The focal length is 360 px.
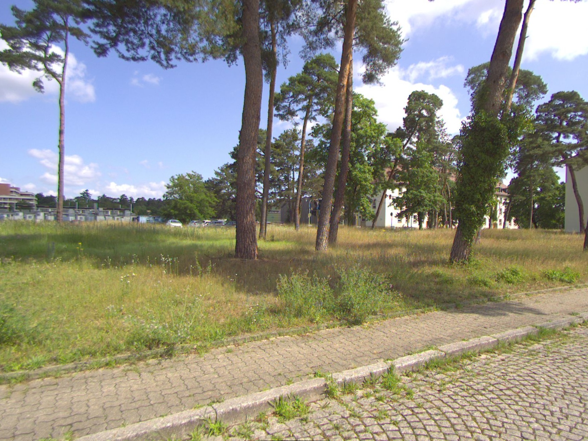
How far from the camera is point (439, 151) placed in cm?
6978

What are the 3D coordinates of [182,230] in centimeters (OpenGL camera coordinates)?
(-774, -69, -2499)

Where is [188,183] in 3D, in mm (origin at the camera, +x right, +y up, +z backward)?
(-19201, 6447, -65988)

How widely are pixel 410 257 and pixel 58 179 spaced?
3503cm

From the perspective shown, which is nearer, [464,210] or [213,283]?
[213,283]

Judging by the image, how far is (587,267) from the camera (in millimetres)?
10835

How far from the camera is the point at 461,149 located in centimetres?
978

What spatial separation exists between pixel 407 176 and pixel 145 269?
50.2 metres

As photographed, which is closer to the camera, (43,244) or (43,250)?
(43,250)

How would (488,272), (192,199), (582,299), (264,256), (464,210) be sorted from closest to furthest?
1. (582,299)
2. (488,272)
3. (464,210)
4. (264,256)
5. (192,199)

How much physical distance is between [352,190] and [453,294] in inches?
1677

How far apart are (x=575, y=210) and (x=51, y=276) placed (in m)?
57.4

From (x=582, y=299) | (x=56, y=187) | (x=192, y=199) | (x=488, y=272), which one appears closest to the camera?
(x=582, y=299)

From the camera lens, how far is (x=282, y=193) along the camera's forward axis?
74.1 m

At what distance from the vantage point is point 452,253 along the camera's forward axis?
10191mm

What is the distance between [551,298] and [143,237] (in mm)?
19425

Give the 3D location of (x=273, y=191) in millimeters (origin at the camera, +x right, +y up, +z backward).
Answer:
(-4307, 5846, -76354)

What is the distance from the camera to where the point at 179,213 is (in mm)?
64637

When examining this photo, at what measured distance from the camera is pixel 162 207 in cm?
6992

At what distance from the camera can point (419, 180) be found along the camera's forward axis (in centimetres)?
5318

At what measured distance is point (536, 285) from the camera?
27.7 ft

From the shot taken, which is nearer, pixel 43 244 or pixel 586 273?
pixel 586 273

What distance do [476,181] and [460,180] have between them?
391mm
